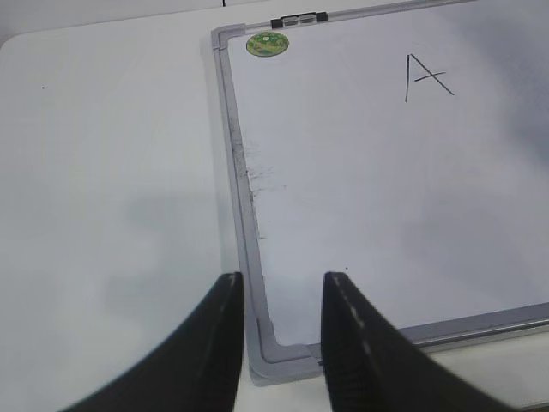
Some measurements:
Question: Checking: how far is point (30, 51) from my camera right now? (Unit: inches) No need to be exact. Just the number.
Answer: 23

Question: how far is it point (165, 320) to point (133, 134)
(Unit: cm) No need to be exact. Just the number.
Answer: 22

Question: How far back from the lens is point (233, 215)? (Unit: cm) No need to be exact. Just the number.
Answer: 38

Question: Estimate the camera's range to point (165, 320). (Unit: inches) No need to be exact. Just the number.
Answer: 13

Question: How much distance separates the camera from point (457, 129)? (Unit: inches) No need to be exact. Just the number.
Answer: 17

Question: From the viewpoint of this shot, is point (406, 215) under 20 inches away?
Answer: Yes

